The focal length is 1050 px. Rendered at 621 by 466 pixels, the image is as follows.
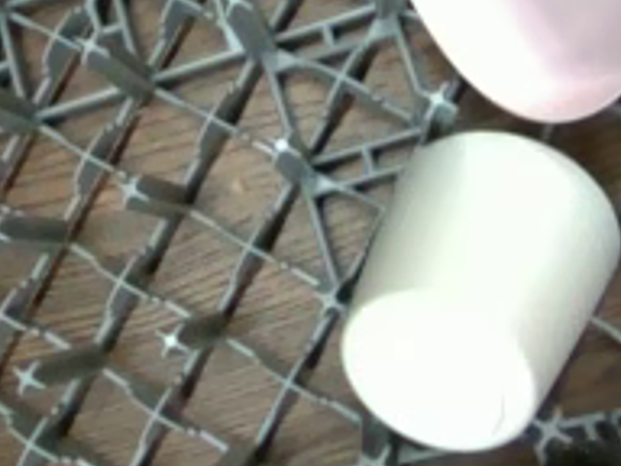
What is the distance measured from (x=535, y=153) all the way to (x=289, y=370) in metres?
0.132

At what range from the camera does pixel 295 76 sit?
438mm

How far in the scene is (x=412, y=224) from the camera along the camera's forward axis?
0.350 m

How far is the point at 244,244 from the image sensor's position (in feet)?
1.424

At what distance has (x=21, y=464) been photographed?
0.428 m

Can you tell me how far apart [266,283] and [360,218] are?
4.5cm

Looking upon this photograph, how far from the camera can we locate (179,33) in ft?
1.453

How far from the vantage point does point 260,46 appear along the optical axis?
42.4 centimetres

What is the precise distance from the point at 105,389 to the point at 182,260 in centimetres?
6.3

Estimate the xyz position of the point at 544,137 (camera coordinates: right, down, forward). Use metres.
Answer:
(0.084, -0.037, 0.425)

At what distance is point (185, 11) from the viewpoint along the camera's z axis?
0.434 meters

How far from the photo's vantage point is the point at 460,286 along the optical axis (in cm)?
32.4

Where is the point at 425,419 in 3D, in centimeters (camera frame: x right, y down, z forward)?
(3.1, 5.4, 33.7)

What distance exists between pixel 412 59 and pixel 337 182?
56 millimetres

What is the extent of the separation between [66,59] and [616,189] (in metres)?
0.219

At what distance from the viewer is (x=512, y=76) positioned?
0.357 metres

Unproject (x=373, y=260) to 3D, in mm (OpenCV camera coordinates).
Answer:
(18, 8, 352)
